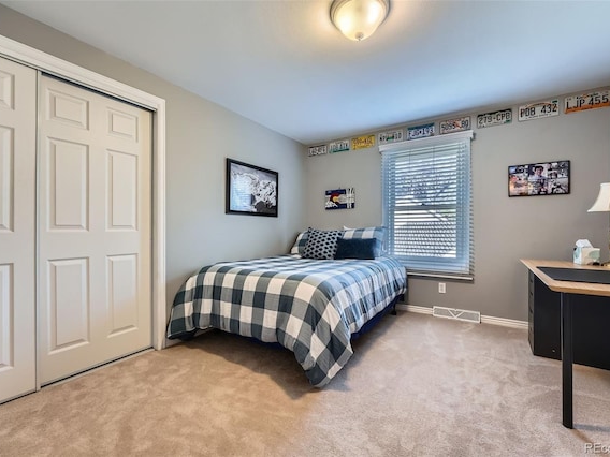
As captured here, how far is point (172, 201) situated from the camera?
2.49 meters

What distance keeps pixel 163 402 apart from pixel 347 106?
291cm

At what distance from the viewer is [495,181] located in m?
2.92

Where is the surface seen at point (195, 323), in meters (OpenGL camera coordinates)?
(-0.91, -0.80, -2.35)

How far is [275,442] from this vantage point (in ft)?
4.29

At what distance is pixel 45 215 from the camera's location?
1836 millimetres

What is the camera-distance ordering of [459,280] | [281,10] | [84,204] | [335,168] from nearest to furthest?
[281,10], [84,204], [459,280], [335,168]

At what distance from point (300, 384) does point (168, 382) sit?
88 centimetres

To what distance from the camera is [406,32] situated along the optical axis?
5.93 feet

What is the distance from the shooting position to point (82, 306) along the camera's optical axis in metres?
2.00

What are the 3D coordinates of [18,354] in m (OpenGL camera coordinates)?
(-1.72, -0.76, -1.71)

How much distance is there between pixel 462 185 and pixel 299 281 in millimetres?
2317

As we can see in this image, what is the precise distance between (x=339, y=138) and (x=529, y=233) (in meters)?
2.49

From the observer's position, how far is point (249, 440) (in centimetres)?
132

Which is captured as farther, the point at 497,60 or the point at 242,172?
the point at 242,172

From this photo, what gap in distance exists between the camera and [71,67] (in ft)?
6.24

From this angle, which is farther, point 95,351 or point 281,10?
point 95,351

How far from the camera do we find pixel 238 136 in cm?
314

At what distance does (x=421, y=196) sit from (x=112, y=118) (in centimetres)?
315

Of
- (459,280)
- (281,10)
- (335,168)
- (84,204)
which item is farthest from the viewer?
(335,168)

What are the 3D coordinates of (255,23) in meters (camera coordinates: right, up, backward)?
(-0.31, 1.29, -1.76)

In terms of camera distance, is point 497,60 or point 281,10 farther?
point 497,60

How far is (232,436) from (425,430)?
37.3 inches
